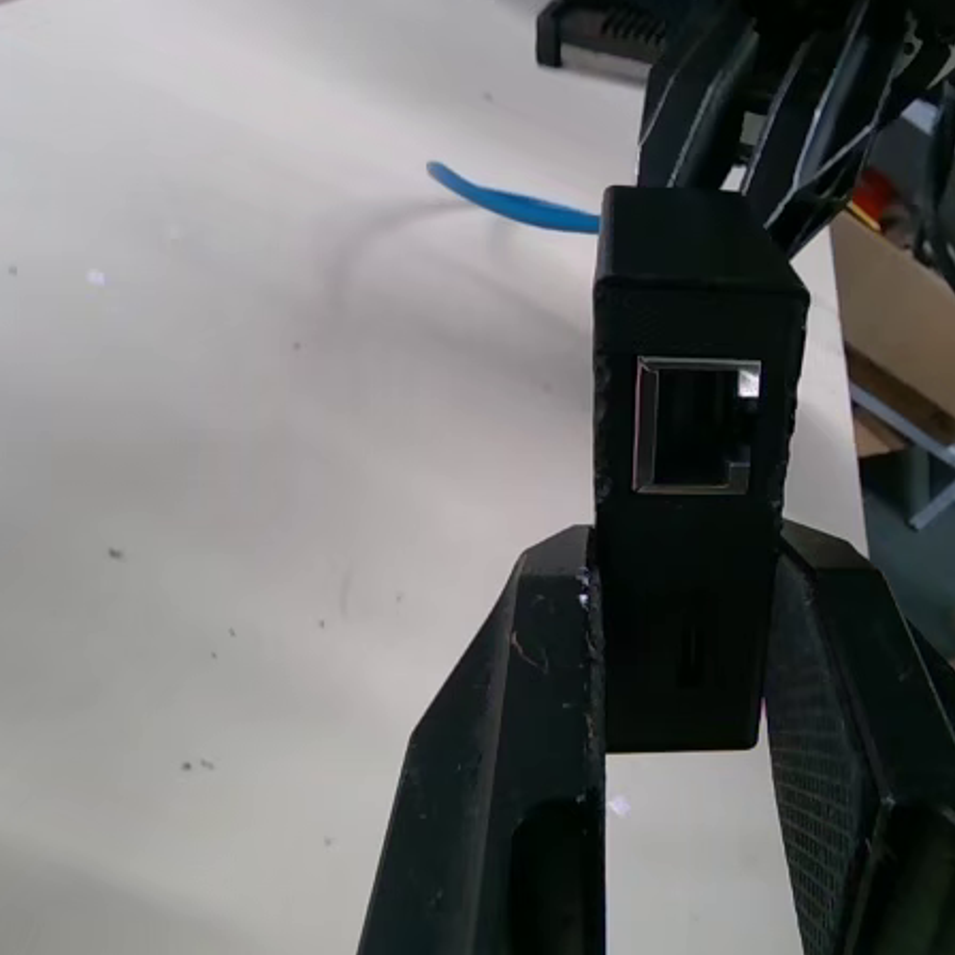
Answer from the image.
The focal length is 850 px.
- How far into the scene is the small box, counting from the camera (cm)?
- about 8.9 cm
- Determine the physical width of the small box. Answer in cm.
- about 2.0 cm
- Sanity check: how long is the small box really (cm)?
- about 6.9 cm
